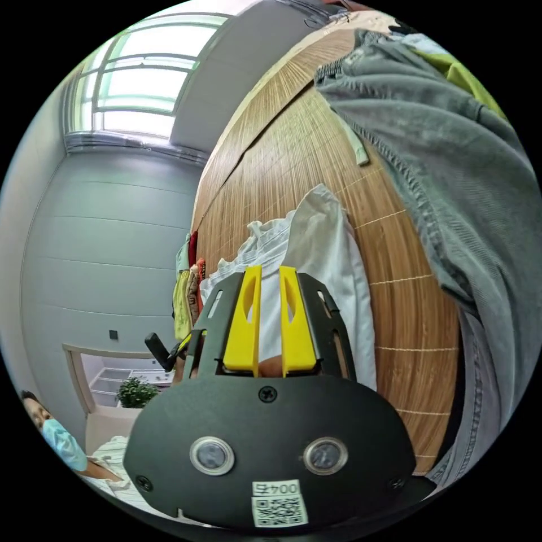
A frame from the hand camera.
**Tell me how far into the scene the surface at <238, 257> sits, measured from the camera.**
about 0.377 m

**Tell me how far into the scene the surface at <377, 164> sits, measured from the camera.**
about 0.138 m

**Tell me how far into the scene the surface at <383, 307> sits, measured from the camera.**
about 0.135 m

